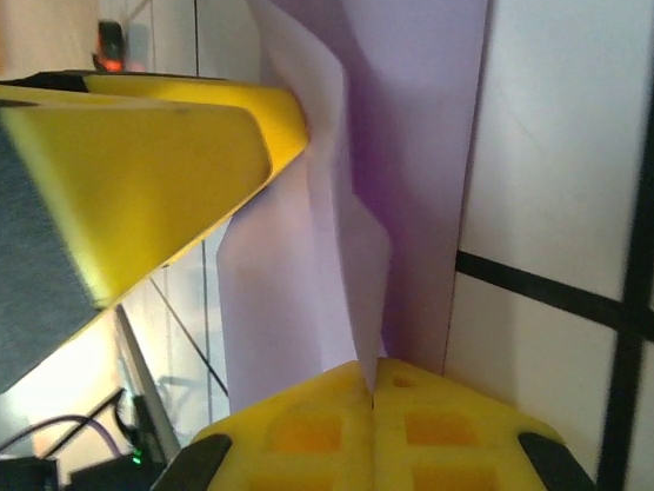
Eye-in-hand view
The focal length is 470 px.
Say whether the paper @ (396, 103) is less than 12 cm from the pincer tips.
Yes
